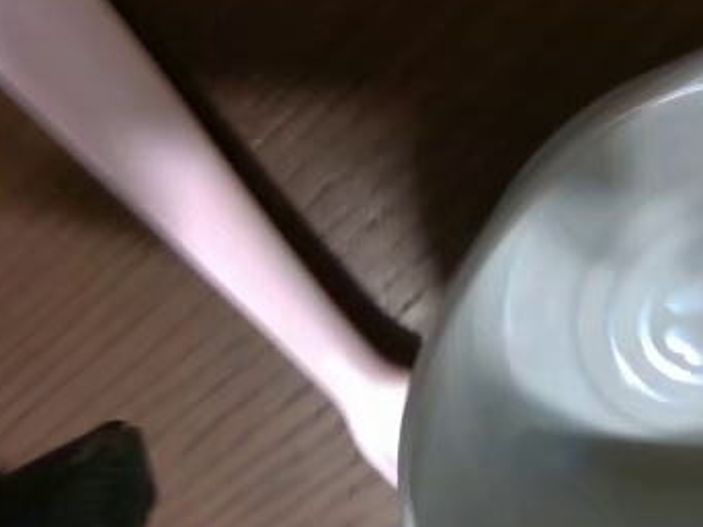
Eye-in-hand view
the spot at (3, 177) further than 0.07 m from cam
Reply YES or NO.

YES

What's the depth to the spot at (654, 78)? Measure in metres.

~0.104 m

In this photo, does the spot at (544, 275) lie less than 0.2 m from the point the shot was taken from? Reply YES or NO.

YES

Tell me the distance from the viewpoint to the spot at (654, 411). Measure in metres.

~0.128 m

